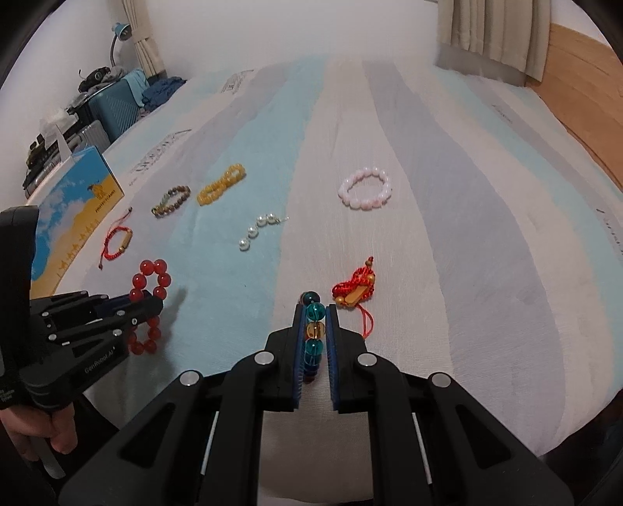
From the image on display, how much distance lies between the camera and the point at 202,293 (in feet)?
0.698

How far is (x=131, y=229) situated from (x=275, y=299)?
25.5cm

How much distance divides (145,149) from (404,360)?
0.741m

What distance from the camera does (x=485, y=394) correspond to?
0.136 metres

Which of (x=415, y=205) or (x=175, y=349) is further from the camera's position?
(x=415, y=205)

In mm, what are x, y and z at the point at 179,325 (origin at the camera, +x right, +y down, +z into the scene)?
(-131, 68, 193)

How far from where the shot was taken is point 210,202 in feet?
0.968

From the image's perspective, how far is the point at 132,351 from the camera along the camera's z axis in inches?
6.08

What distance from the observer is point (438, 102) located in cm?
54.3

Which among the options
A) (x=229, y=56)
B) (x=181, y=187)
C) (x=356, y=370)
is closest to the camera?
(x=356, y=370)

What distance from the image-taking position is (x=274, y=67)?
2.734ft

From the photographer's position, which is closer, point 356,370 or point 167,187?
point 356,370

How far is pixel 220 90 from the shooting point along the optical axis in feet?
2.468

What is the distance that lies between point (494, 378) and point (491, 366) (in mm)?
12

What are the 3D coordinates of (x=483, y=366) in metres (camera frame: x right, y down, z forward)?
(0.140, 0.095, 0.151)

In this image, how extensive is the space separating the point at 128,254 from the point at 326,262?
0.260 m

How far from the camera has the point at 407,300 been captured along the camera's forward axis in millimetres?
195
